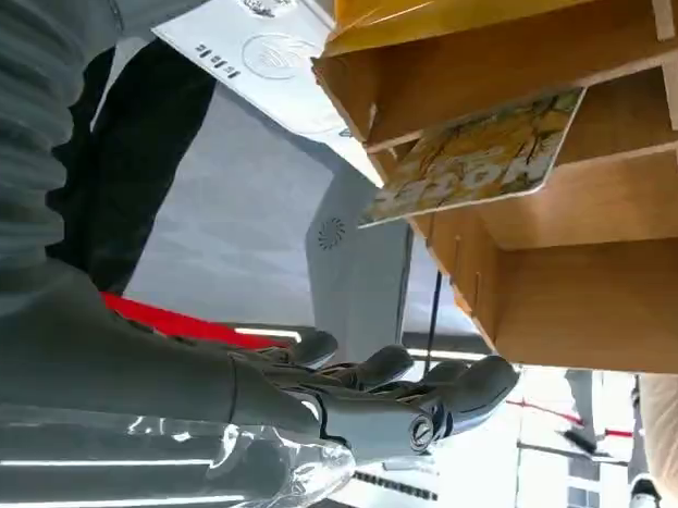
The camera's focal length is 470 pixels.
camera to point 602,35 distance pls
4.8 in from the camera.
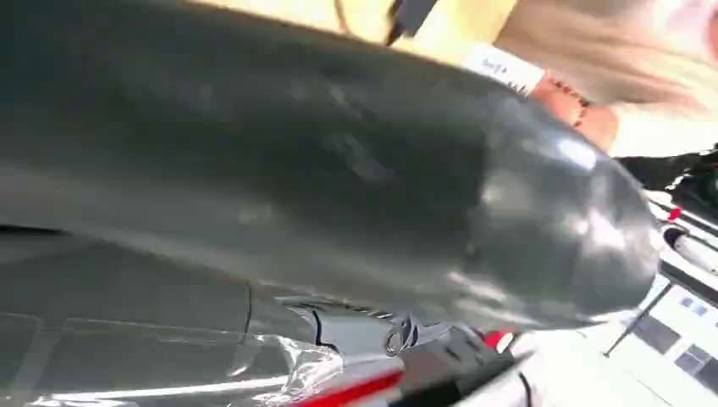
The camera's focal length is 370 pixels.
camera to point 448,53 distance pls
22.5 in from the camera.
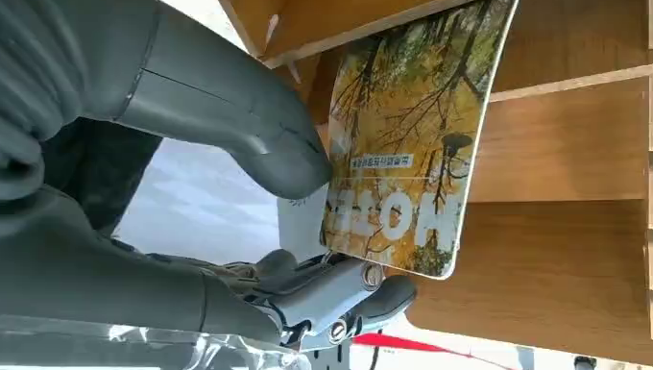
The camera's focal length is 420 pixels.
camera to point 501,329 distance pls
7.8 in from the camera.
